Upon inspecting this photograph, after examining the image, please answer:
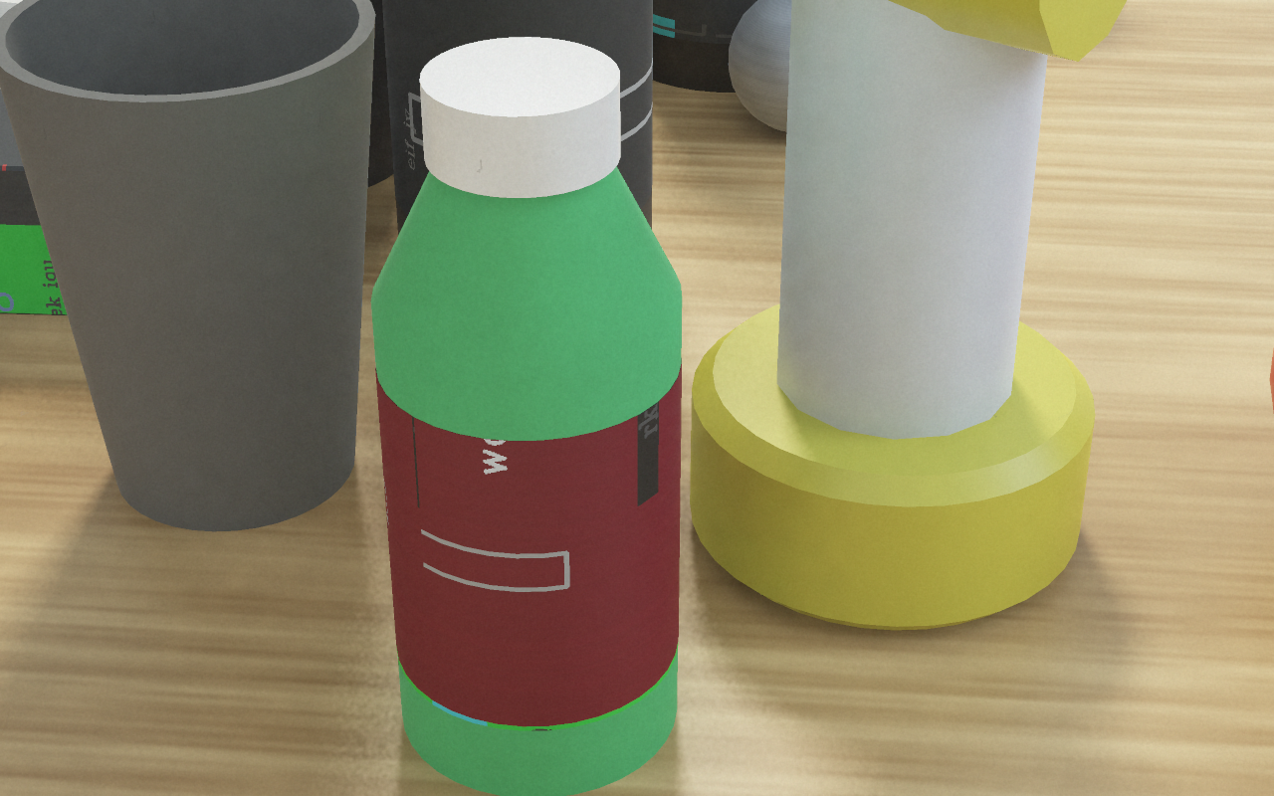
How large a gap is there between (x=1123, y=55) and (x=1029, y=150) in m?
0.279

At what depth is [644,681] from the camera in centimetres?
36.0

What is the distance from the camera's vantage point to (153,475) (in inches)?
16.67

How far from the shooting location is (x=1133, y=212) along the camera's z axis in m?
0.549

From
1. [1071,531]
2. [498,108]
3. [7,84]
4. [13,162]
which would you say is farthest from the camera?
[13,162]

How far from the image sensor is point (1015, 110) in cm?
36.6

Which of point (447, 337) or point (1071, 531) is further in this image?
point (1071, 531)

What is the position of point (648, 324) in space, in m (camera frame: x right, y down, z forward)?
(0.002, -0.011, 0.326)

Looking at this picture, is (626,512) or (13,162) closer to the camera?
(626,512)

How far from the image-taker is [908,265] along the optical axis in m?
0.375

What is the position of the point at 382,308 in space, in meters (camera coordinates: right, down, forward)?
(-0.039, -0.014, 0.330)

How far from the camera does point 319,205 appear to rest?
39.6 centimetres

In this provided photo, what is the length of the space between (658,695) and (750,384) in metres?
0.072

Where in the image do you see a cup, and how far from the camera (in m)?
(205, 236), 0.386 m

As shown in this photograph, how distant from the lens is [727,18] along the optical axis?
1.976 ft

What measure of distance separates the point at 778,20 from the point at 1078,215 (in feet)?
0.310

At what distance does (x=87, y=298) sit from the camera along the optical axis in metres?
0.402

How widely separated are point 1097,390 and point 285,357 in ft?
0.598
